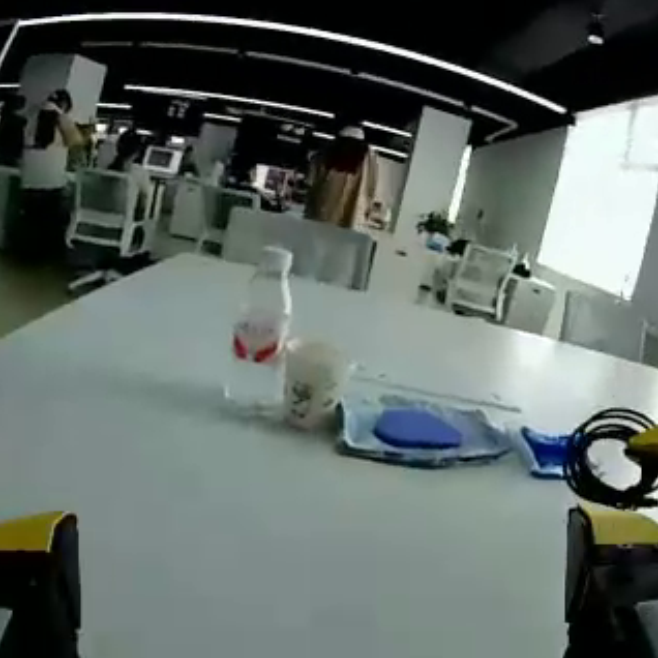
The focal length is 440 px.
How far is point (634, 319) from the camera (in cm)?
147.6
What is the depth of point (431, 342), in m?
0.893
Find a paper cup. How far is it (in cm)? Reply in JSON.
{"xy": [317, 369], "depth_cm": 43.3}
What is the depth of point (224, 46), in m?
4.577
